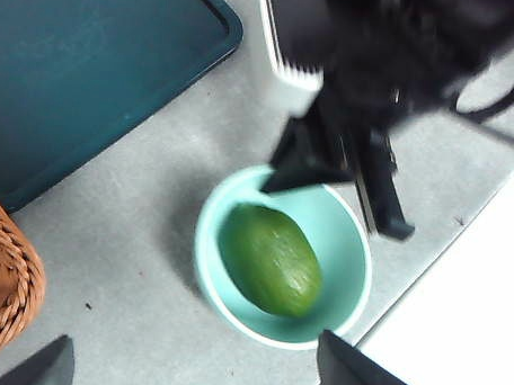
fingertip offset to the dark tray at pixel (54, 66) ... left 11.3 cm, then up 4.6 cm, then forward 31.5 cm
